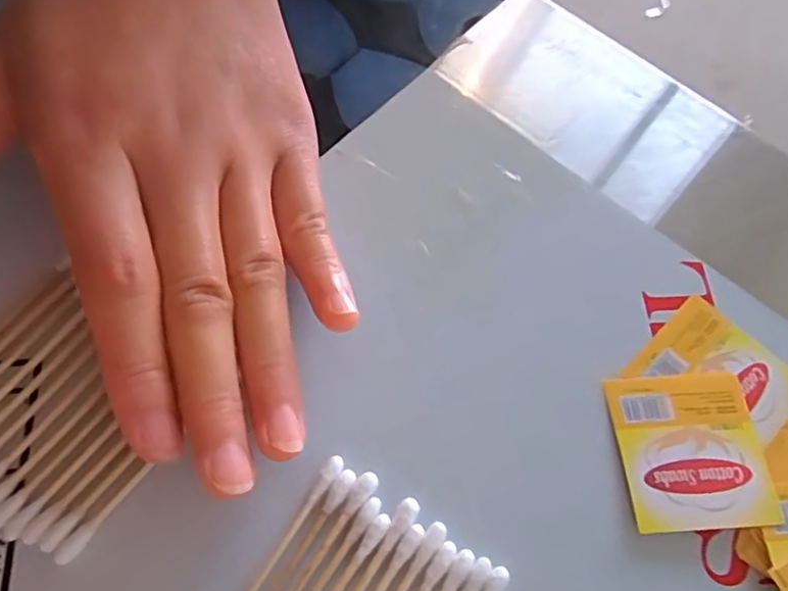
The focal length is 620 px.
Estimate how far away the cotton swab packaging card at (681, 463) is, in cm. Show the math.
Edges: (674, 375), (711, 530)
True size: about 4.5 cm
Size in pixels = sqrt((711 - 674)^2 + (530 - 375)^2) = 159 px
Depth = focal length * true size / size in pixels = 620 * 4.5 / 159 = 17.5 cm
